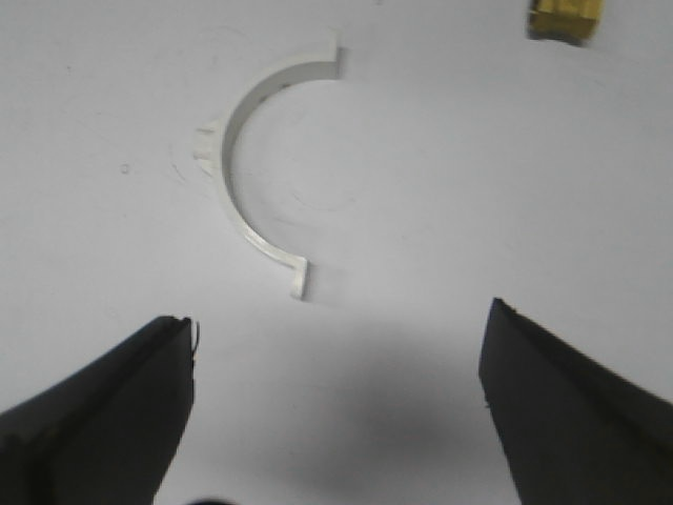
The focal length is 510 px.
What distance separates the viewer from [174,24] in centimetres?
32.1

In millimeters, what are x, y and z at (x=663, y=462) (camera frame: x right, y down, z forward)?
(40, 28, 63)

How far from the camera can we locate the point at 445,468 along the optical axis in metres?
0.264

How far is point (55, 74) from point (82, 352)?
6.62 inches

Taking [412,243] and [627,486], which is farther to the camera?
[412,243]

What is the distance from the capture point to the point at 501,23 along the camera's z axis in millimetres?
315

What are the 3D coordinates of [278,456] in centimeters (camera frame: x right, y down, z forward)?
(-3.1, 11.7, 26.8)

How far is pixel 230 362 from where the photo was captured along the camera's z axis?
0.912ft

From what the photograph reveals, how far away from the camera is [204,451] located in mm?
269

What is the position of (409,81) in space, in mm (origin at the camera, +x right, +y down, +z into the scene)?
(43, -88, 309)

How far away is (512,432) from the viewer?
105mm

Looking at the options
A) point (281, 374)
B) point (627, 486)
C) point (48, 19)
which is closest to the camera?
point (627, 486)

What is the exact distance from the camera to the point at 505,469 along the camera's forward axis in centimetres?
26.4

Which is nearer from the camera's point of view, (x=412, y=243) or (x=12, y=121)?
(x=412, y=243)

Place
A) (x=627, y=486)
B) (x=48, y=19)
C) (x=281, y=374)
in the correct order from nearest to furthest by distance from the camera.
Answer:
(x=627, y=486)
(x=281, y=374)
(x=48, y=19)

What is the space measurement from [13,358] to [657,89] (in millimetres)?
393

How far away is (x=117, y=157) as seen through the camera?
304mm

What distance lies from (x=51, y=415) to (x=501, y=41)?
311mm

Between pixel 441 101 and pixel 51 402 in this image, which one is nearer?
pixel 51 402

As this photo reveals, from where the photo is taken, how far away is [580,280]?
0.281m

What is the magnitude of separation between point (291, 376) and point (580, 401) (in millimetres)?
211

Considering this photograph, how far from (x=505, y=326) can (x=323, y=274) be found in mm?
180

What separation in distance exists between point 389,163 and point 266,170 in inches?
2.82
